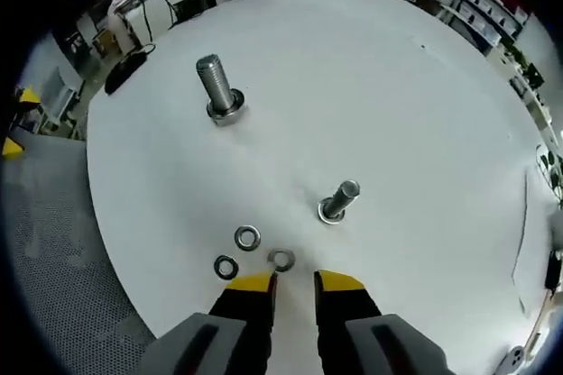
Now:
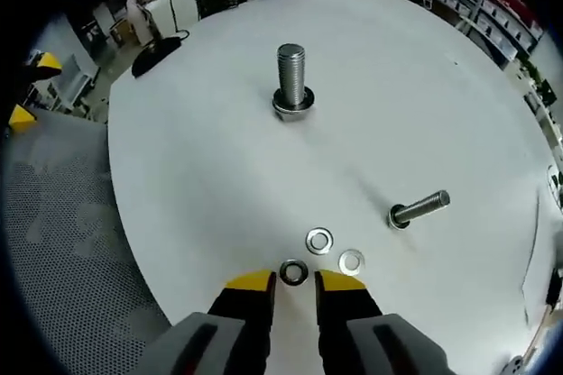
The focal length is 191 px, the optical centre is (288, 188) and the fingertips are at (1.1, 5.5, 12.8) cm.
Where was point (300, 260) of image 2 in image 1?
[231, 256]
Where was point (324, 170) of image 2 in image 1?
[253, 169]
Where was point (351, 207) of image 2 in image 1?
[278, 204]
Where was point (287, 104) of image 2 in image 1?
[218, 109]
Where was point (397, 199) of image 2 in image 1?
[329, 193]
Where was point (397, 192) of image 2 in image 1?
[330, 185]
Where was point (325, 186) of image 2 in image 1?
[253, 184]
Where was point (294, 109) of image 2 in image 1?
[226, 113]
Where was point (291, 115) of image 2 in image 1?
[224, 120]
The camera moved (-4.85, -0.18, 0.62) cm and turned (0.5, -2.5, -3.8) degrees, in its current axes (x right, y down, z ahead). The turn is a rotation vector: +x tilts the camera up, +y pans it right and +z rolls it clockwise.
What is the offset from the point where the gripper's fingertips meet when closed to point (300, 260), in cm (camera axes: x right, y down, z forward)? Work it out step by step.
In image 1: (231, 256)
Lens distortion: too large to triangulate
Estimated depth ≈ 12.6 cm
Right of the camera ≈ 0.9 cm
Down from the camera ≈ 5.0 cm
From the fingertips = (right, down, depth) - fingertips = (0.9, 5.0, 12.6) - (1.1, 5.5, 12.8) = (-0.2, -0.5, -0.2) cm
Between the fingers? yes
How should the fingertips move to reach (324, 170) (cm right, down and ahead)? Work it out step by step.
In image 1: (253, 169)
Lens distortion: small
Corrected for the turn = (253, 169) rotated by (-0.5, 2.5, 3.8) degrees = (263, 169)
Shift in x = 263 - 324 = -61 px
Pixels from centre = 263 - 288 = -25 px
Depth = (focal length × move right - pixels from centre × move ahead) / shift = (191 × (-4.85) - (-25) × 0.62) / (-61) = (-926.35 - (-15.5)) / (-61) = -910.85 / (-61) = 14.9 cm
Right of the camera = (x - centre x) × depth / focal length = (324 - 288) × 14.9 / 191 = 2.8 cm
Down from the camera = (y - centre y) × depth / focal length = (170 - 188) × 14.9 / 191 = -1.4 cm
From the fingertips = (right, down, depth) - fingertips = (2.8, -1.4, 14.9) - (1.1, 5.5, 12.8) = (1.7, -6.9, 2.1) cm
Between the fingers? no
